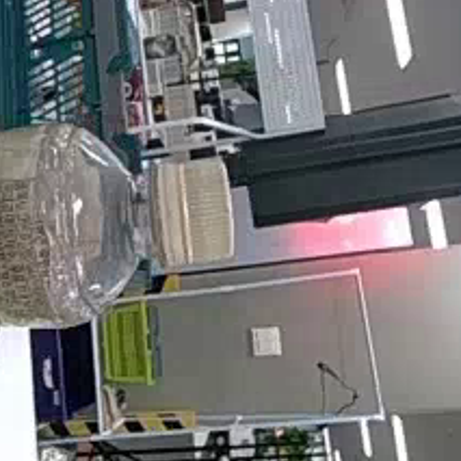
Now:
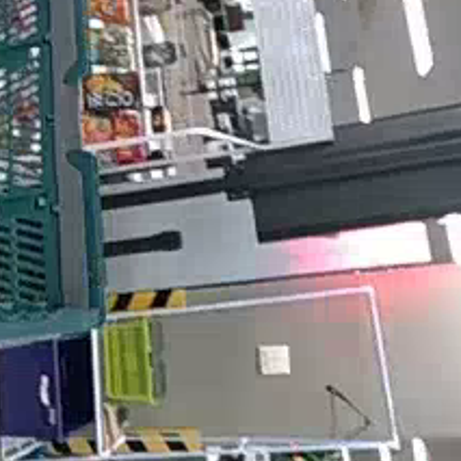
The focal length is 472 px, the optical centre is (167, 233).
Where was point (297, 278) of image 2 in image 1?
[286, 263]
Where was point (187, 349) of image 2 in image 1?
[182, 333]
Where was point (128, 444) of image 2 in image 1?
[126, 425]
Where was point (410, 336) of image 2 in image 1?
[394, 316]
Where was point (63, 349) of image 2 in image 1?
[65, 335]
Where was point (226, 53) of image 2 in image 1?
[207, 44]
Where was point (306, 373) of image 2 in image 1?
[296, 354]
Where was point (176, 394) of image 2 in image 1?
[171, 376]
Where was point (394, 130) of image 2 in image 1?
[381, 120]
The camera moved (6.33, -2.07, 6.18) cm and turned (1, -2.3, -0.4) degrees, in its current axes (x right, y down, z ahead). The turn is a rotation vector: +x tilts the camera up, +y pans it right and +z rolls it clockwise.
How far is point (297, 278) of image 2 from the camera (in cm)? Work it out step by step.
Match in image 1: (286, 263)
Lens distortion: small
Without the rotation = (286, 263) rotated by (-1, 2.3, 0.4) degrees = (306, 273)
Disparity in x = 306 - 297 = 9 px, too small to triangulate
Estimated depth ≈ 207.4 cm
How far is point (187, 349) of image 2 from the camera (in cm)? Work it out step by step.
Match in image 1: (182, 333)
Lens distortion: small
Without the rotation = (182, 333) rotated by (-1, 2.3, 0.4) degrees = (200, 342)
Disparity in x = 200 - 187 = 13 px
Pixels from centre = 200 - 167 = 33 px
Depth = (focal length · move right - pixels from centre · move ahead) / disparity = (472 · 6.33 - 33 · 6.18) / 13 = (2987.76 - 203.94) / 13 = 2783.82 / 13 = 214.1 cm
